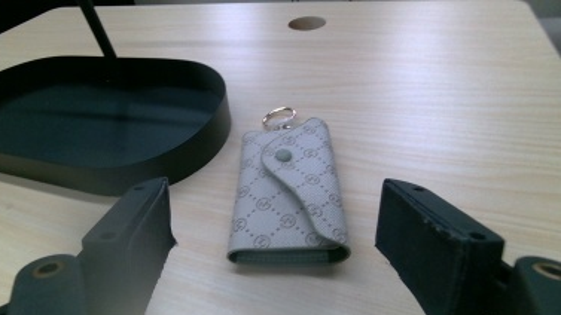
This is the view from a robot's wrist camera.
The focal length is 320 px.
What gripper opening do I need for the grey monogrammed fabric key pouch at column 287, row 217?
5.9 centimetres
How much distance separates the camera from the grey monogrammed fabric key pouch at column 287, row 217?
17.7 centimetres
